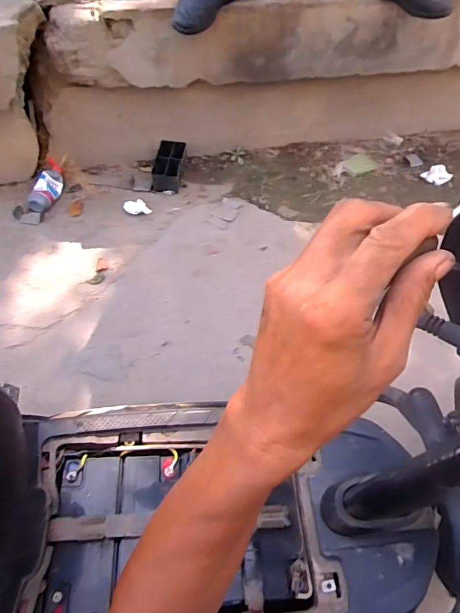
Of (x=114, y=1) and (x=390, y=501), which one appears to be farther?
(x=114, y=1)

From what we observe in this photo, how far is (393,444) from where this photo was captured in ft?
1.868

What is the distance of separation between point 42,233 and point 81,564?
107.1cm

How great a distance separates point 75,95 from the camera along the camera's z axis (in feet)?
4.395

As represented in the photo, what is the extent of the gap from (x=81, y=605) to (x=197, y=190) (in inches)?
48.63

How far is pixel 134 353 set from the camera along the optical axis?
1.062 meters

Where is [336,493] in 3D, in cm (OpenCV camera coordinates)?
(13.0, 22.9, 54.0)

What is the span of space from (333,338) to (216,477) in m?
0.131

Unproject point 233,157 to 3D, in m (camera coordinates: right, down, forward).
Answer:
(0.012, -0.541, 1.598)

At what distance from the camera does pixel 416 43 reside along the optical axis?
4.273ft

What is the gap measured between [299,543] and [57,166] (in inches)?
55.24

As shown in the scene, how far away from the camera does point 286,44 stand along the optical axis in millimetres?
1300

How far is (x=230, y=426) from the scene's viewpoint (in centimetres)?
27.3

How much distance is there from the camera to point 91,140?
4.829ft

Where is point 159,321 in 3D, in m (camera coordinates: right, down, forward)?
(-0.179, 0.039, 1.111)

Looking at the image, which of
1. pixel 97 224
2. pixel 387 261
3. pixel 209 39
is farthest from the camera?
pixel 97 224

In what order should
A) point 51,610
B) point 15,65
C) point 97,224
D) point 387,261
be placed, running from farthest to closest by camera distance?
1. point 97,224
2. point 15,65
3. point 51,610
4. point 387,261

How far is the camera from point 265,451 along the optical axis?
0.818 feet

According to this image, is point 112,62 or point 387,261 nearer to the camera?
point 387,261

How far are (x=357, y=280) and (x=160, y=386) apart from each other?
883mm

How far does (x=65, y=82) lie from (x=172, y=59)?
32.9 centimetres

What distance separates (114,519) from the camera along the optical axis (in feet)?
1.757
